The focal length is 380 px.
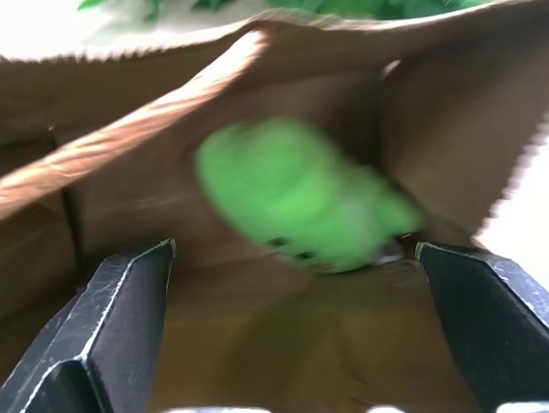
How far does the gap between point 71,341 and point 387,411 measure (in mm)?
49

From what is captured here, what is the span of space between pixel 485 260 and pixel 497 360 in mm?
19

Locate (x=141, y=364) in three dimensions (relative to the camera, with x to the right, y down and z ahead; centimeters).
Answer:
(-2.6, 3.1, 7.3)

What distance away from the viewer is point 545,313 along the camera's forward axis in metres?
0.065

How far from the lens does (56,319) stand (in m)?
0.062

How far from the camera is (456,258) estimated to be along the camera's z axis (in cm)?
8.8

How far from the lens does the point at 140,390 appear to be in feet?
0.234

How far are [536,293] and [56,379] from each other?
0.264 ft

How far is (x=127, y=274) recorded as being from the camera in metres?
0.072

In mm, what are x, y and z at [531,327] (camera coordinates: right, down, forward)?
(43, 20, 64)

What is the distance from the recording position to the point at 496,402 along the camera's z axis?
2.87 inches

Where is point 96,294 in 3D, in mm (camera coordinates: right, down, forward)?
(-32, 16, 67)

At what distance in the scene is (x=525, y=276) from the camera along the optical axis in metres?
0.073

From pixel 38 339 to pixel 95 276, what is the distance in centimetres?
1.5

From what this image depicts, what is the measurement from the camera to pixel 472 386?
0.264 feet

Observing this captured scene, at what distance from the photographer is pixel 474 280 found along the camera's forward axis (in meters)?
0.080

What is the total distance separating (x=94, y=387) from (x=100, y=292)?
1.6 cm
